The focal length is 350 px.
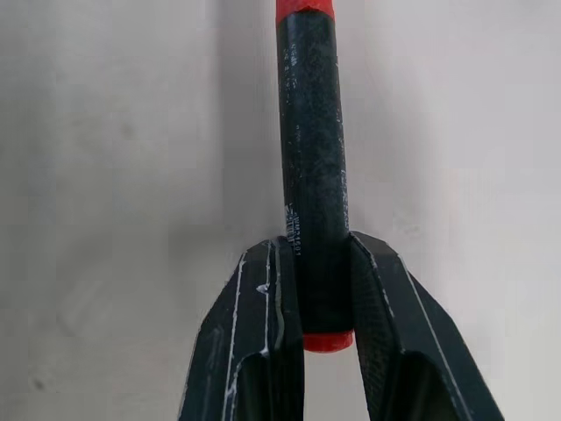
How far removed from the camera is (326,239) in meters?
0.089

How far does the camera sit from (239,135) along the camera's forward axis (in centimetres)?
10.8

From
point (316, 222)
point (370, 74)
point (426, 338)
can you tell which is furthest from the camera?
point (370, 74)

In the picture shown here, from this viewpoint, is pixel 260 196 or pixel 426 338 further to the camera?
pixel 260 196

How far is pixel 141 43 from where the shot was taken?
0.106 metres

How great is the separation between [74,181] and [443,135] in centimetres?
12.3

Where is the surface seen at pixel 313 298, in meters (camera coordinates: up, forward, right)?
(-0.022, 0.087, 0.009)

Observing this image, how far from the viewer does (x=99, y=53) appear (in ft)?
0.337

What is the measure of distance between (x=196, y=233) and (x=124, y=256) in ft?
0.069

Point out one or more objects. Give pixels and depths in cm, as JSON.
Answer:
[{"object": "round black marker", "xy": [310, 167], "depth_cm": 8.9}]

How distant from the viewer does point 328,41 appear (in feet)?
0.302

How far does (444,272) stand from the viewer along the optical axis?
11.8 cm

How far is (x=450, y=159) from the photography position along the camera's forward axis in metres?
0.124

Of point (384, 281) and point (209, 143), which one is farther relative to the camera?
point (209, 143)

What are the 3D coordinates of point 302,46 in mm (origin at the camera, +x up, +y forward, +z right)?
(43, 91, 7)

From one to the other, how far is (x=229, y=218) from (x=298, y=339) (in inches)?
1.98

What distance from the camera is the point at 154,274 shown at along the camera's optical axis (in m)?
0.098

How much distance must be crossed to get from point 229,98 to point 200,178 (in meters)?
0.027
